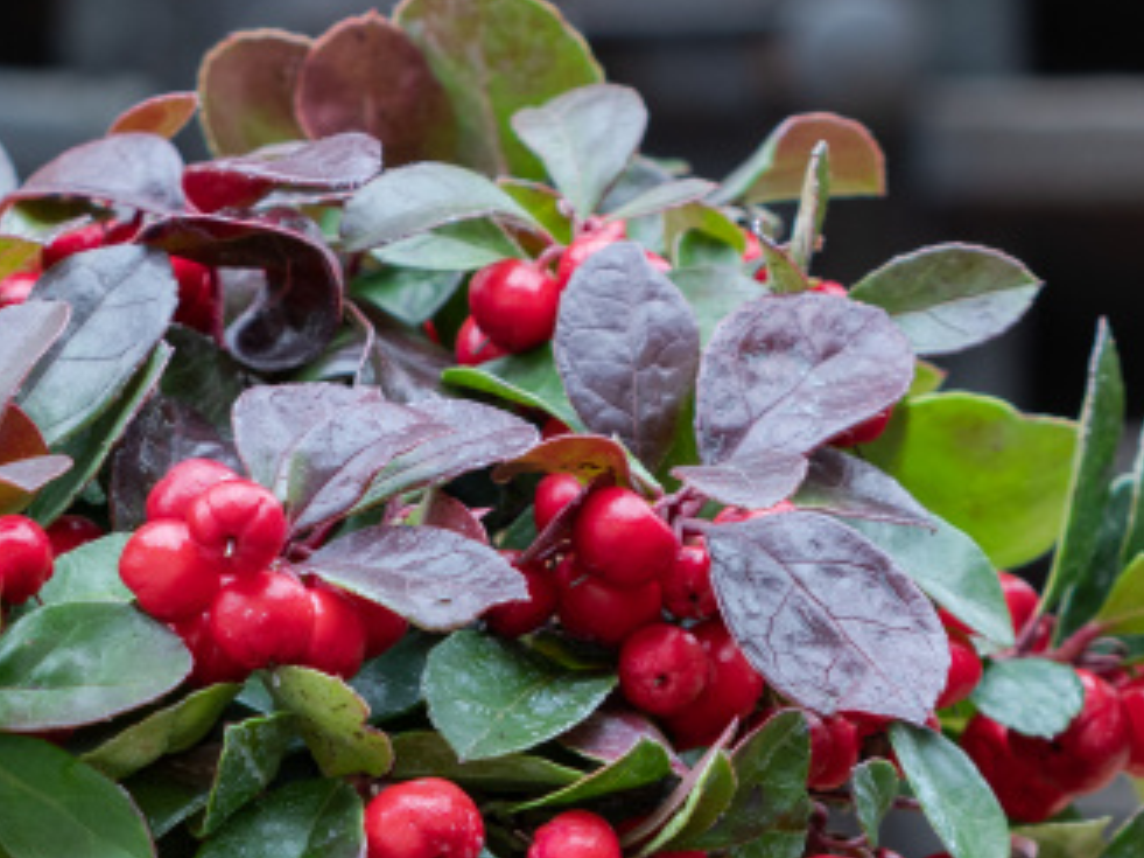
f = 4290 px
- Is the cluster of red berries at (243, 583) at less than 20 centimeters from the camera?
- No.
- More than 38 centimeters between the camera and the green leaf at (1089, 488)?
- Yes.
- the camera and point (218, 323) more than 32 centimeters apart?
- Yes.
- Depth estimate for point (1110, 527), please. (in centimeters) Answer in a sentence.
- Point (1110, 527) is at a depth of 51.7 centimeters.
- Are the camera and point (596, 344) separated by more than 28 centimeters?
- Yes.
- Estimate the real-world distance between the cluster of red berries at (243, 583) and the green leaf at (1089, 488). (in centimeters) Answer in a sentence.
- Measured point to point, the cluster of red berries at (243, 583) and the green leaf at (1089, 488) are 11.2 centimeters apart.
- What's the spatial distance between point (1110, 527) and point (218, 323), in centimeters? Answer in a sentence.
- Going straight from point (1110, 527) to point (218, 323) covers 11.1 centimeters.
